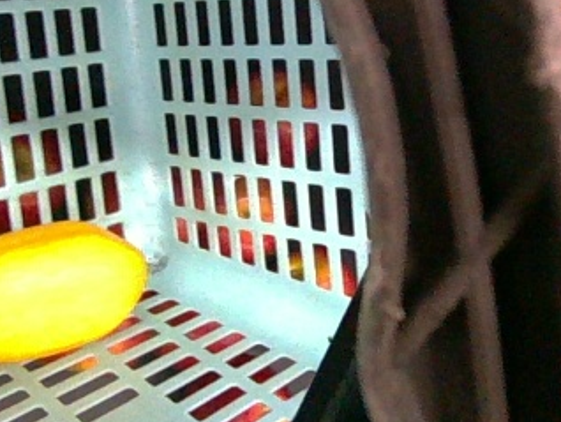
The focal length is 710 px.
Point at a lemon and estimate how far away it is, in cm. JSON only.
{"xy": [39, 288], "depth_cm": 27.6}
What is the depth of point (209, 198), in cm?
33.6
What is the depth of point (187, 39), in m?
0.32
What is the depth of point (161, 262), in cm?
35.4
